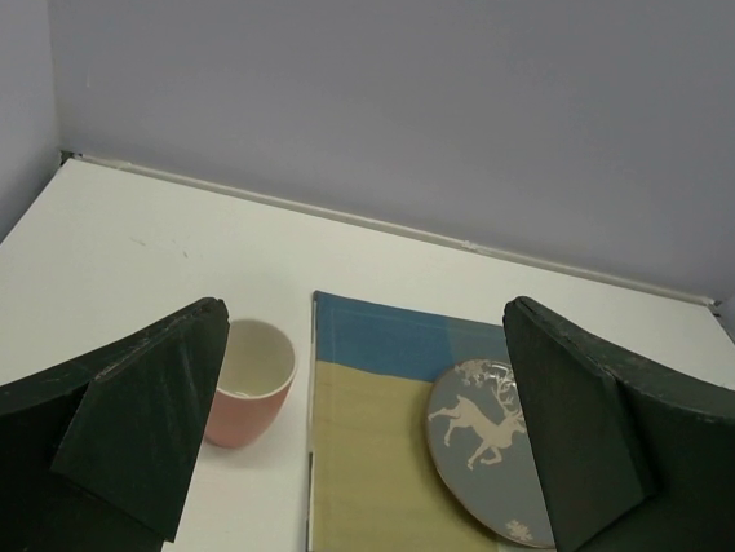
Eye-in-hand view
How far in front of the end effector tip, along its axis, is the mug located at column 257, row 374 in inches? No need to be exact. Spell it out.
Five inches.

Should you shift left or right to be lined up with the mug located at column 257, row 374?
Left.

